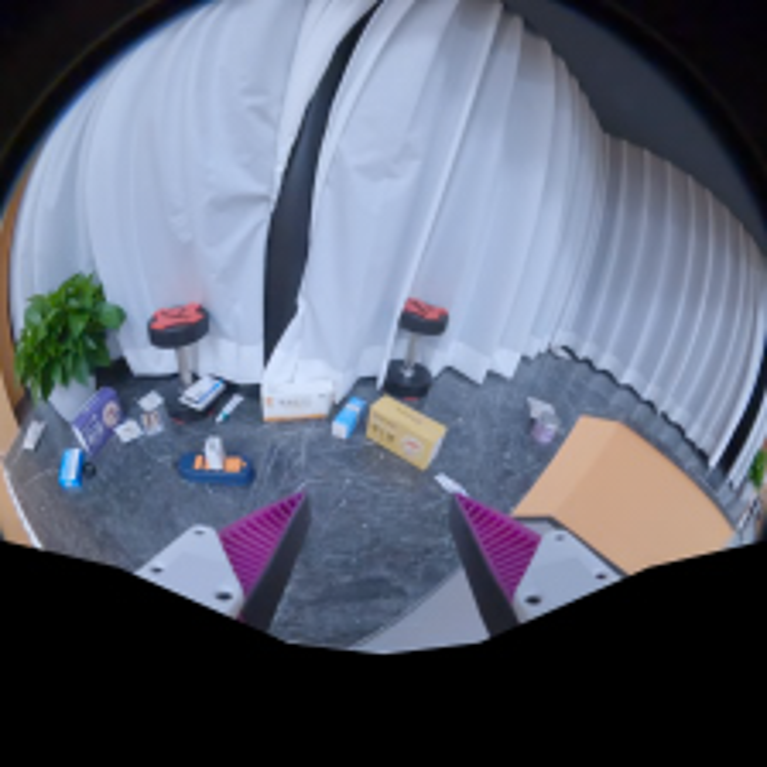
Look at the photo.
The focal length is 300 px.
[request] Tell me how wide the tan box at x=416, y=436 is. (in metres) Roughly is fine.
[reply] 0.11 metres.
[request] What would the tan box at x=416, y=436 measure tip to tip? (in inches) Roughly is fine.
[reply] 7 inches.
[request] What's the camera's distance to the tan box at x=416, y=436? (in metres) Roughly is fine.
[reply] 0.65 metres.
